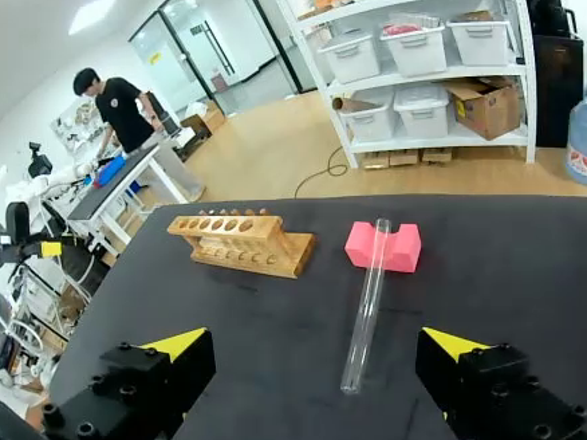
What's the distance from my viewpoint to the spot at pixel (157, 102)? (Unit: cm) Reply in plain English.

Approximately 348.6 cm.

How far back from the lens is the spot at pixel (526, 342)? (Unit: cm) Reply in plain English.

About 18.1 cm.

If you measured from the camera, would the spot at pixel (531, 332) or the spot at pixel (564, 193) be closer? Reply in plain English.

the spot at pixel (531, 332)

